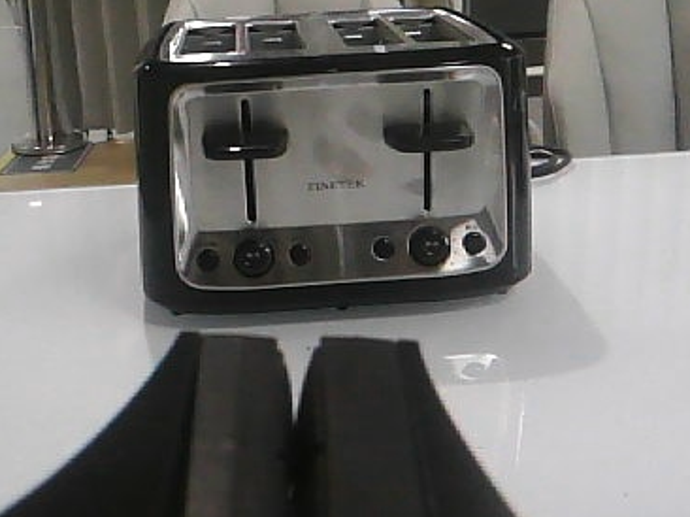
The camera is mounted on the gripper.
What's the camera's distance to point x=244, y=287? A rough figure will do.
60 centimetres
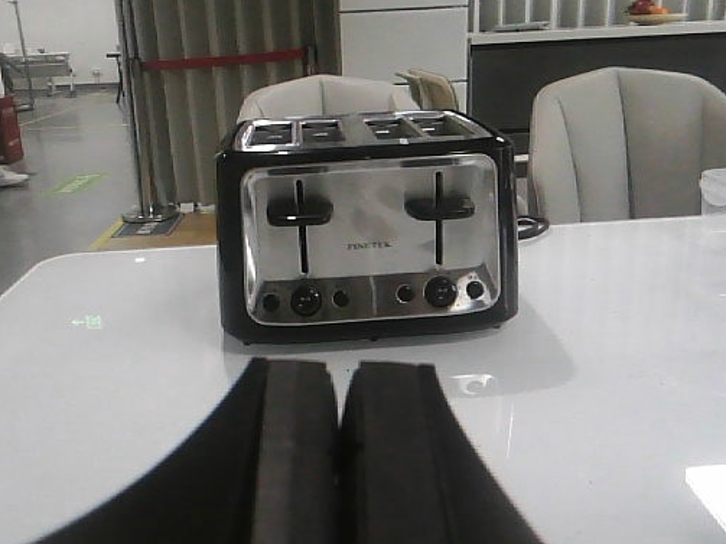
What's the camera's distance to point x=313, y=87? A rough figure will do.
161 centimetres
